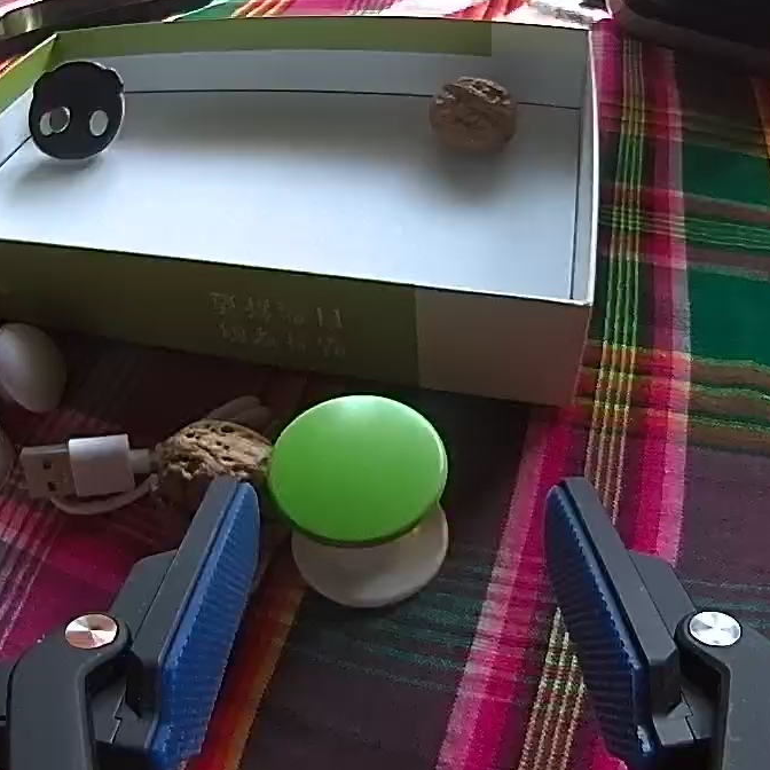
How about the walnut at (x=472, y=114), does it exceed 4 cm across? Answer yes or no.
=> No
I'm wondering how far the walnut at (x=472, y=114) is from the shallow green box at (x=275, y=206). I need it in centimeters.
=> 7.3 cm
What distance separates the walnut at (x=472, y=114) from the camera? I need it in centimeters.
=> 23.0 cm
